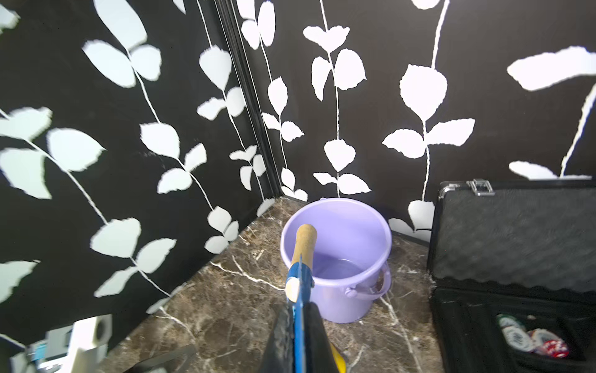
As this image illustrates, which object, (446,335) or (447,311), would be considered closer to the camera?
(446,335)

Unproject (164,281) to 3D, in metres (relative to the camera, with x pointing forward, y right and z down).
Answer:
(0.617, -0.385, 0.246)

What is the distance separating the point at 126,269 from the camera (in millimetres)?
537

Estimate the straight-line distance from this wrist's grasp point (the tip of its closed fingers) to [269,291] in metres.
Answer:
0.487

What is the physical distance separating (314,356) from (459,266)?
0.484 metres

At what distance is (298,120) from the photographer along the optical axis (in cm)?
64.4

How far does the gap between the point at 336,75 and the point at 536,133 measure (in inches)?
14.92

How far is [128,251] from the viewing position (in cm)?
53.2

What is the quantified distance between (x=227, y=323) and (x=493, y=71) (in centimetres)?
69.9

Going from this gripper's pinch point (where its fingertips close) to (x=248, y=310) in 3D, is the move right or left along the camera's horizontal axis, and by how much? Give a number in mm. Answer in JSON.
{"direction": "left", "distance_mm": 115}

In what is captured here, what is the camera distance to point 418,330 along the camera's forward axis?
16.14 inches

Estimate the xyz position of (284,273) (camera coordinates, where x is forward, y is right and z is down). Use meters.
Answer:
(0.572, -0.030, 0.208)

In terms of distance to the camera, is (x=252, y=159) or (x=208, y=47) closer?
(x=208, y=47)

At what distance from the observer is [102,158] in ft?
1.501

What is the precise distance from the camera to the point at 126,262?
53.4 cm

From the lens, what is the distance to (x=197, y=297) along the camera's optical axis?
0.565 meters

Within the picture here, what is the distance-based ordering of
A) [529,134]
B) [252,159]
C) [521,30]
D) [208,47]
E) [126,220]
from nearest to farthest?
[521,30] < [529,134] < [126,220] < [208,47] < [252,159]

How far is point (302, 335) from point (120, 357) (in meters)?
0.658

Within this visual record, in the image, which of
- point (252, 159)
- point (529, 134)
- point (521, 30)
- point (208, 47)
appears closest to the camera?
point (521, 30)

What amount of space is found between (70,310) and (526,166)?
0.973 m

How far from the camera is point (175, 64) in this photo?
527 millimetres

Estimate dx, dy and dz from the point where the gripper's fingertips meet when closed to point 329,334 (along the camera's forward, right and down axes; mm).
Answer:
(341, 71, 228)

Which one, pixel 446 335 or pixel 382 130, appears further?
pixel 382 130

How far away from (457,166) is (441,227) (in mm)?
149

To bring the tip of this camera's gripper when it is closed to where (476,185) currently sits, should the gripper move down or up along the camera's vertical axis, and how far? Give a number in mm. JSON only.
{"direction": "up", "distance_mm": 60}

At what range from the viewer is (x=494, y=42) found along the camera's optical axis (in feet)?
1.070

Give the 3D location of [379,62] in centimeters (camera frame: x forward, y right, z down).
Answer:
(43.4, 17.5, -25.1)
